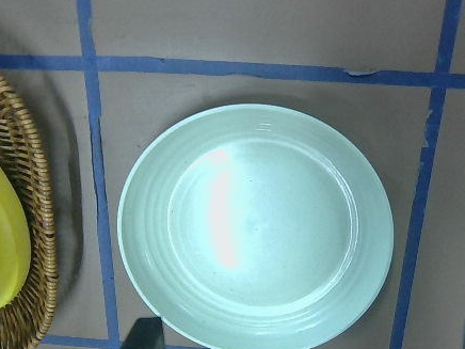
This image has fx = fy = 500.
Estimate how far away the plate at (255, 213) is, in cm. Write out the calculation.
Real span ~ 19.6 cm
Edges: (117, 230), (391, 230)
Span in the image = 391 - 117 = 274 px
Depth = focal length * real span / span in the image = 500 * 19.6 / 274 = 35.8 cm
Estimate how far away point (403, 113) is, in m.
0.340
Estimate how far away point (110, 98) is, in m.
0.350
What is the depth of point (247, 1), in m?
0.321
